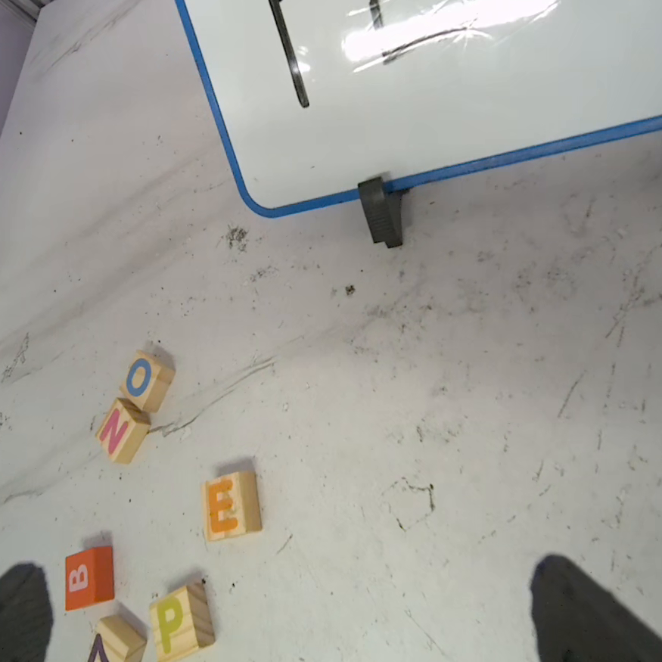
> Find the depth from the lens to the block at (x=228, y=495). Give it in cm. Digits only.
28.4
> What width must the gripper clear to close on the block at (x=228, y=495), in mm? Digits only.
32
